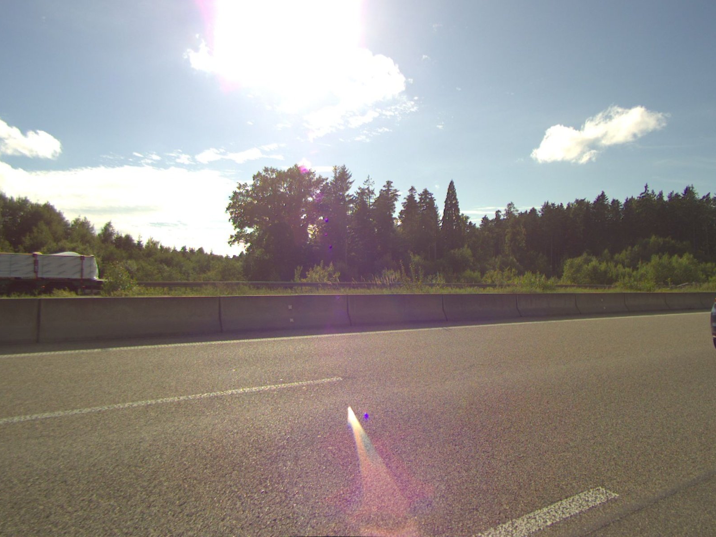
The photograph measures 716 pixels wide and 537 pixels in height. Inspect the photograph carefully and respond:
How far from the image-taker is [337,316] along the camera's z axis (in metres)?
11.7

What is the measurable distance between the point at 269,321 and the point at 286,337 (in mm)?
1617

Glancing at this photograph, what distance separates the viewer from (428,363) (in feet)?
23.3

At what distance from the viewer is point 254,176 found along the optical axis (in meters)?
76.0

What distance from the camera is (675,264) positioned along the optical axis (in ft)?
238

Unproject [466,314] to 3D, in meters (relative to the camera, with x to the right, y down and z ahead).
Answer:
(3.46, 1.41, 14.33)

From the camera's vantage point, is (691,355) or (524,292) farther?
(524,292)

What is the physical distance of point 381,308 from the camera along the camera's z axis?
12.7 meters

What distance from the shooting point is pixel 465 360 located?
7346 mm

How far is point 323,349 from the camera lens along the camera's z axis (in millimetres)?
7927

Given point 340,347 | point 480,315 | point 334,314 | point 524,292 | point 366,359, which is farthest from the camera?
point 524,292

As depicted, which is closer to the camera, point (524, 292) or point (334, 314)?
point (334, 314)

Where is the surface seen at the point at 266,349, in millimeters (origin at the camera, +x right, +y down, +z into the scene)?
(-1646, 1390, 7758)

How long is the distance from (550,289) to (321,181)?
213ft

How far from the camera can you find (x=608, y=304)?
18988 millimetres

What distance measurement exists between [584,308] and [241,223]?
5902cm

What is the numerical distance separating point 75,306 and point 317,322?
5426 mm

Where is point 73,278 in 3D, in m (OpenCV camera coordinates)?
(-12.54, 0.42, 18.76)

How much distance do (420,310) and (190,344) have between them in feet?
24.1

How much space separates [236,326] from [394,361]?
4577 mm

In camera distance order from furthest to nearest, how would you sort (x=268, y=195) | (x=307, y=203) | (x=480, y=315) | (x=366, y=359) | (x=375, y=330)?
(x=307, y=203) > (x=268, y=195) > (x=480, y=315) > (x=375, y=330) > (x=366, y=359)

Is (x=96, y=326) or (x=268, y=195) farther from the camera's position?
(x=268, y=195)

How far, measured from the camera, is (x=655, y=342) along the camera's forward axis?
10.2 meters
